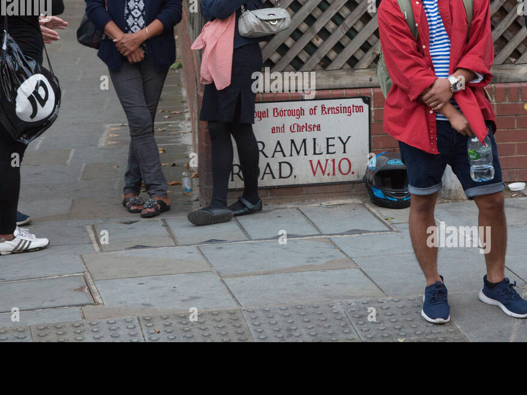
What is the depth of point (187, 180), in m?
6.96
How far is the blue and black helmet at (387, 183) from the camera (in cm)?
630.9
